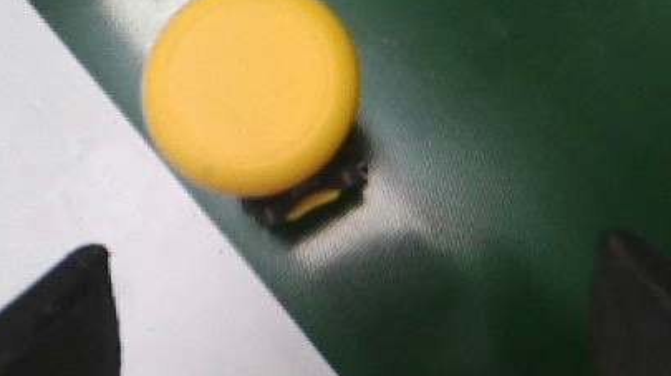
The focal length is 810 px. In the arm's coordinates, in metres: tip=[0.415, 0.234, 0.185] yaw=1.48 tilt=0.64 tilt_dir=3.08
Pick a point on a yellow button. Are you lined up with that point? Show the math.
Yellow button: at (249, 90)
Where the gripper would land, going straight down: (376, 308)
Error right in the picture ≈ -0.021 m
Error up in the picture ≈ 0.037 m
Picture right, in the arm's axes = (cos(yaw), sin(yaw)) = (cos(1.48), sin(1.48)) = (0.091, 0.996)
Picture up, in the arm's axes = (-sin(yaw), cos(yaw)) = (-0.996, 0.091)
Move = error right · picture right + error up · picture up = -0.021 · (0.091, 0.996) + 0.037 · (-0.996, 0.091) = (-0.039, -0.018) m
Goal = tip + move = (0.415, 0.234) + (-0.039, -0.018) = (0.376, 0.216) m
Distance to move = √((-0.039)² + (-0.018)²) = 0.043 m
Lined up (within 0.02 m)? 0.043 ≥ 0.02, so no
